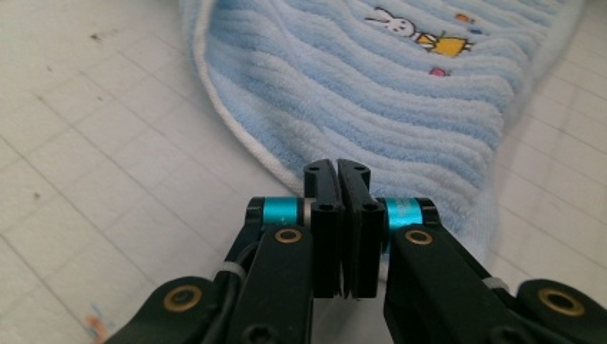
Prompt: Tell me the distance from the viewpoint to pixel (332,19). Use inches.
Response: About 6.7 inches

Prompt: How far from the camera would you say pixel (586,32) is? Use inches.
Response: About 7.6 inches

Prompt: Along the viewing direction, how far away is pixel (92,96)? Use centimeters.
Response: About 13.5 centimeters

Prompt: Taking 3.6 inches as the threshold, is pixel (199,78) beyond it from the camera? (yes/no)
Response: Yes

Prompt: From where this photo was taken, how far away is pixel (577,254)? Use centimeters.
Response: About 11.5 centimeters

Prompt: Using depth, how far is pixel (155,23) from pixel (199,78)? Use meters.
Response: About 0.059 meters

